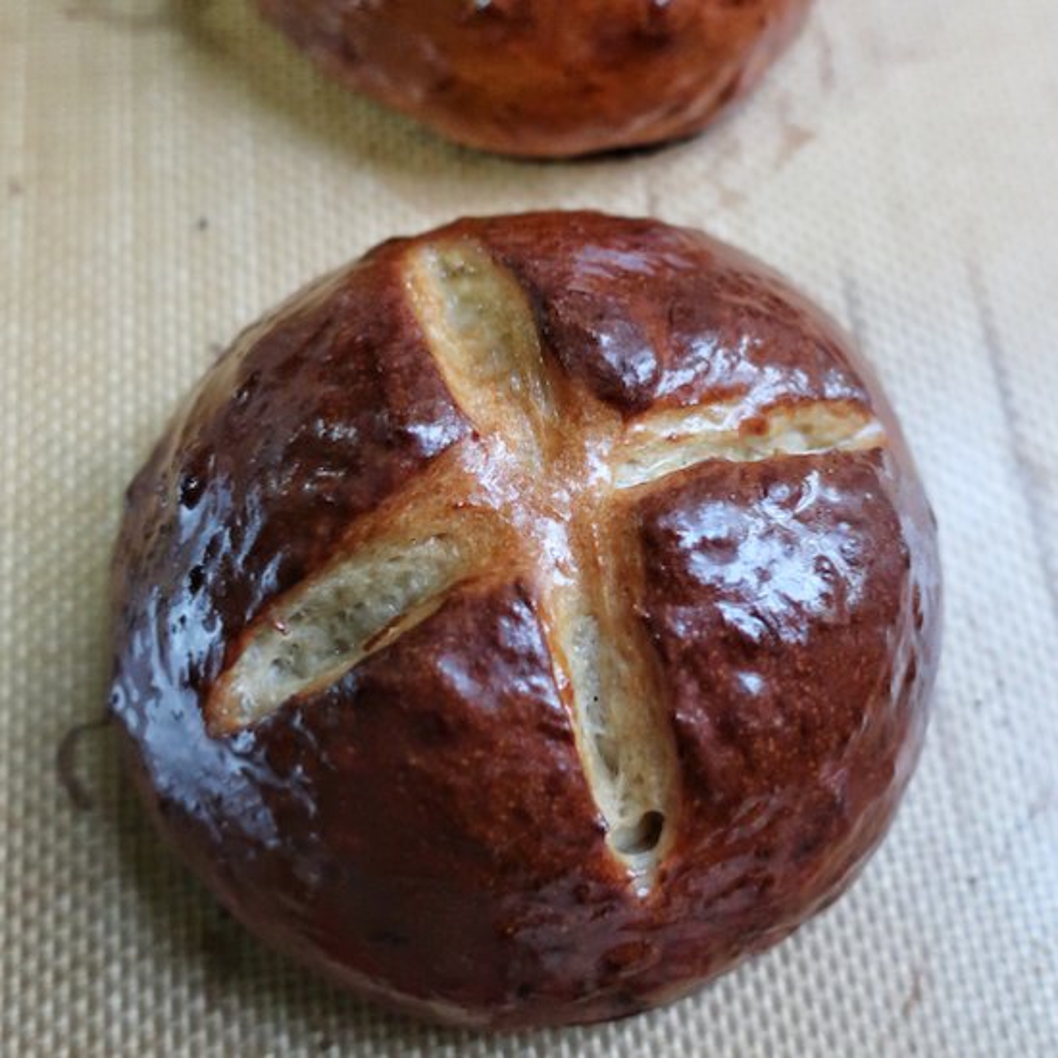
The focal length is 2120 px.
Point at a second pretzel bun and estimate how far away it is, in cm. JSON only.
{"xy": [528, 618], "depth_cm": 24.5}
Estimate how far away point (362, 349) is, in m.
0.259
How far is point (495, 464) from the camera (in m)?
0.254
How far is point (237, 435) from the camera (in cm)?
26.3
